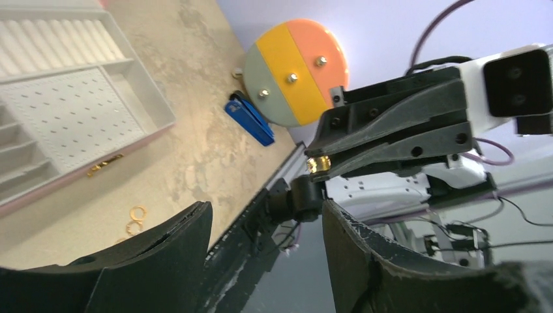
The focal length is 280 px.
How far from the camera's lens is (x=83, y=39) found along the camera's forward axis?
1.114 ft

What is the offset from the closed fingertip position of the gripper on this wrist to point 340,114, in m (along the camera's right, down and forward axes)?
(0.055, -0.060, 0.073)

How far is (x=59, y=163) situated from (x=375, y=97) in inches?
11.79

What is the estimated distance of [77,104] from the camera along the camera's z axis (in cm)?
30.2

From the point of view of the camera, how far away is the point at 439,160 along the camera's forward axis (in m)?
0.209

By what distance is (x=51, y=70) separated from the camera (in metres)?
0.291

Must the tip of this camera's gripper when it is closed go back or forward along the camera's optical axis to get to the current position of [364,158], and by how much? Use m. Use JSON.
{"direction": "forward", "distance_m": 0.028}

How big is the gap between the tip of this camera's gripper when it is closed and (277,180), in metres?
0.537

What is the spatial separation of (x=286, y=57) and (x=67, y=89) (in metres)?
0.430

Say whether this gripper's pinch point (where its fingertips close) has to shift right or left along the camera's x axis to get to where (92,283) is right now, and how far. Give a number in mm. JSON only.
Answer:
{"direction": "left", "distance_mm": 29}

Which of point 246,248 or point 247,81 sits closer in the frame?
point 246,248

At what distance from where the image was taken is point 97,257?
0.074m

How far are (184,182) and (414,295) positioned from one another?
18.30 inches

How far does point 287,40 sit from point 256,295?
51.8cm

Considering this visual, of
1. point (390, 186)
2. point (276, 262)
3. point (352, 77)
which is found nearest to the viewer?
point (390, 186)

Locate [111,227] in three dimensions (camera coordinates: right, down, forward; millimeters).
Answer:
(-219, 89, 358)

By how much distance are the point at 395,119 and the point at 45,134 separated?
0.317m

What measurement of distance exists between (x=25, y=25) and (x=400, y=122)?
1.250ft

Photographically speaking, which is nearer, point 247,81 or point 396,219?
point 247,81

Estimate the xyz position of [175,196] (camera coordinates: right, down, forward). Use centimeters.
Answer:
(-17.0, 6.0, 45.1)

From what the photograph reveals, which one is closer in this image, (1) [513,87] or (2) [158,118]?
(1) [513,87]

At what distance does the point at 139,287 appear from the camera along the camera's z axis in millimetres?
72

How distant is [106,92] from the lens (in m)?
0.334

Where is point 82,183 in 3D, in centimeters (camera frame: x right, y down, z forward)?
(-24.8, 3.1, 34.7)

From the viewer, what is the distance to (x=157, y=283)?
0.082 m

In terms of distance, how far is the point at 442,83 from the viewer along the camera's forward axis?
0.620 feet

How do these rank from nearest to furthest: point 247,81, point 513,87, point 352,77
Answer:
point 513,87 < point 247,81 < point 352,77
